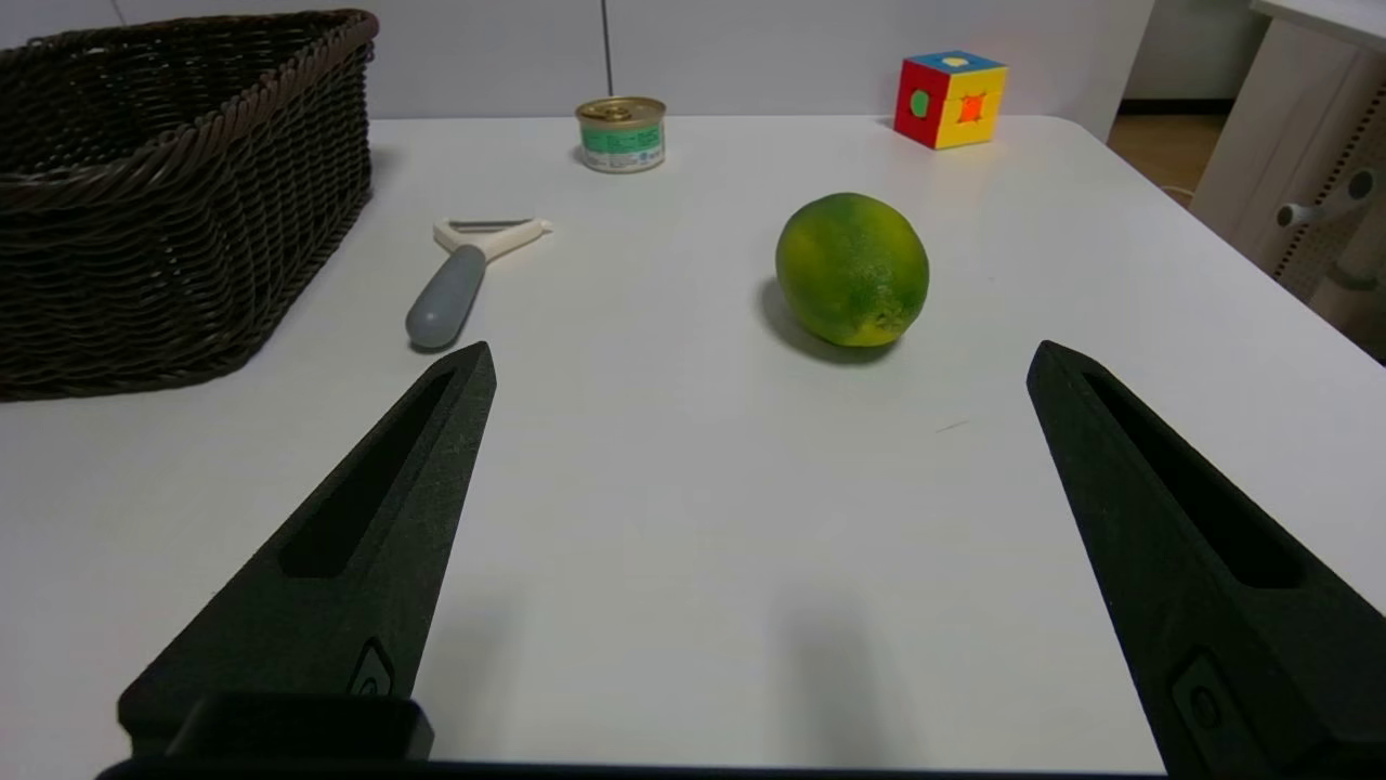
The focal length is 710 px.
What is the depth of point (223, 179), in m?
0.287
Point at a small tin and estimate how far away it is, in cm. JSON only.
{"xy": [619, 133], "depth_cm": 49.4}
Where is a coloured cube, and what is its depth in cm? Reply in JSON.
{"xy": [950, 99], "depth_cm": 52.4}
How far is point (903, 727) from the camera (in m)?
0.195
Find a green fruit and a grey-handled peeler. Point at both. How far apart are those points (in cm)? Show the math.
Green fruit: at (852, 270), depth ≈ 29.6 cm
Grey-handled peeler: at (448, 293), depth ≈ 35.0 cm
Difference in the image plane ≈ 18.9 cm
Depth difference = 35.0 - 29.6 = 5.4 cm
Total distance = √(difference in the image plane² + depth difference²) = √(18.9² + 5.4²) = 19.7 cm
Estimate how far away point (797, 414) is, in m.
0.302
